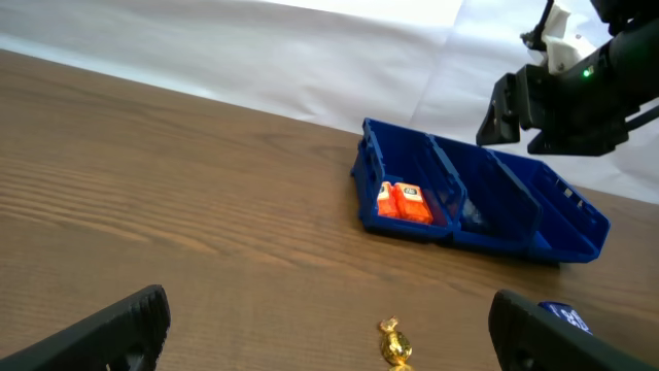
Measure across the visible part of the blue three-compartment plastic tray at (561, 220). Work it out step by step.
Real size: about 32.0 cm
Opposite edges: (352, 170), (606, 234)
Apparent size = sqrt((606 - 352)^2 + (234 - 170)^2) = 262 px
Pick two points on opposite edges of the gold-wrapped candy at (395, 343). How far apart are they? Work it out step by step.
Real size: about 2.3 cm
Opposite edges: (381, 345), (409, 343)
Apparent size = sqrt((409 - 381)^2 + (345 - 343)^2) = 28 px
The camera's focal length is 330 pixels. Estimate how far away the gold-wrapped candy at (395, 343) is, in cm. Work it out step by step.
Depth = focal length * real size / apparent size = 330 * 2.3 / 28 = 27.1 cm
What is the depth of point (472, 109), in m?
0.60
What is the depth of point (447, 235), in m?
0.39
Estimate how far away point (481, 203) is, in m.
0.47
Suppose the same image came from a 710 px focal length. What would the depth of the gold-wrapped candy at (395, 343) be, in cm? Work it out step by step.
Depth = focal length * real size / apparent size = 710 * 2.3 / 28 = 58.3 cm
